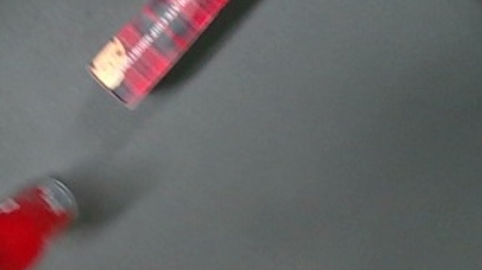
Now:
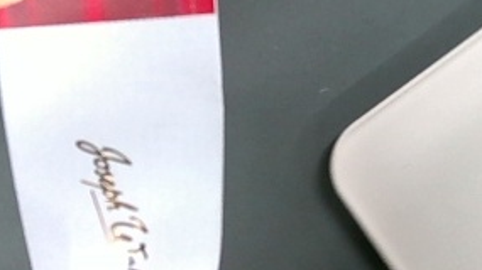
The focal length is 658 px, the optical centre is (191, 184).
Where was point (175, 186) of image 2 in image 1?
out of view
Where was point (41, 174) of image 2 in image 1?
out of view
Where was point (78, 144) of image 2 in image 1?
out of view
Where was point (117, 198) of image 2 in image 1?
out of view
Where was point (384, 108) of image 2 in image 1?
out of view
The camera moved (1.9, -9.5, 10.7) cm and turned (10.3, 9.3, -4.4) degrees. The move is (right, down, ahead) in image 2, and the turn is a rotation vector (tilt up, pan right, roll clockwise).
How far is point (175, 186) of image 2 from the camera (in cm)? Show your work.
Same point in image 1: out of view, so can't triangulate
Depth ~ 11.6 cm
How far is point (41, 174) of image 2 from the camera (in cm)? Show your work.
Same point in image 1: out of view, so can't triangulate
Depth ~ 11.6 cm
